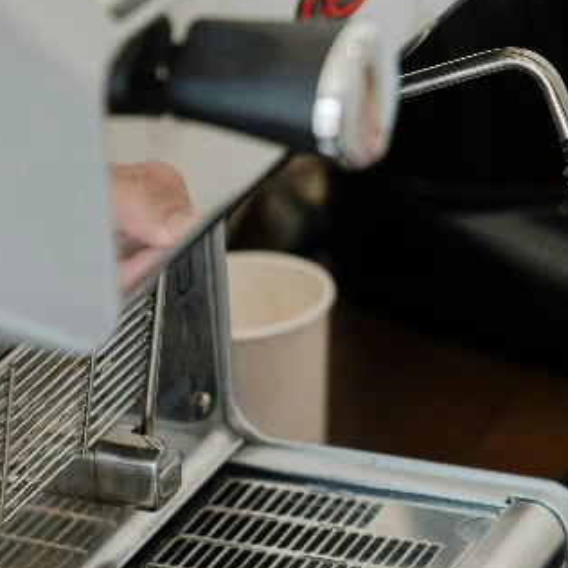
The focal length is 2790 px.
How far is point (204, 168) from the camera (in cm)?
91.6
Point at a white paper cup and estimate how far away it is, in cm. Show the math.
Position in the image: (281, 344)
Edge pixels: (270, 254), (292, 439)
Span in the image = √((292 - 270)² + (439 - 254)²) = 186 px
Actual span ≈ 8.9 cm
Distance from the camera = focal length · actual span / span in the image = 2790 · 8.9 / 186 = 133.5 cm
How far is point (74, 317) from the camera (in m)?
0.865
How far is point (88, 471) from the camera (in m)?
1.112
